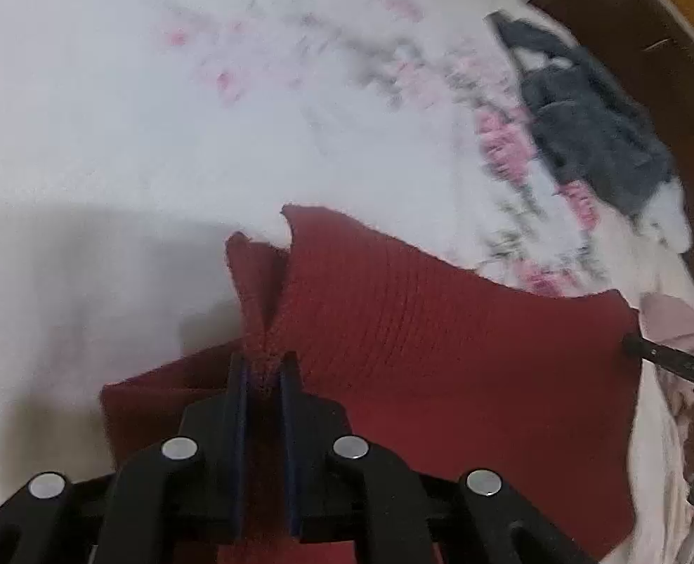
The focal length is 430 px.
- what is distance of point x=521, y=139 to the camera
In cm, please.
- 64.2 centimeters, roughly.
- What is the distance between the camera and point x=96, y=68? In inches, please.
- Looks like 9.9 inches.
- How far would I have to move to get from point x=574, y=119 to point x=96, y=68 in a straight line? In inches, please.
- Around 28.8 inches, point to point.
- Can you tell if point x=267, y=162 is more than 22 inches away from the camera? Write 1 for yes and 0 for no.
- 0
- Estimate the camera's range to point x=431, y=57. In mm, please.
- Around 592 millimeters.
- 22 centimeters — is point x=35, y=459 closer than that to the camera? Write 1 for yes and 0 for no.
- 1
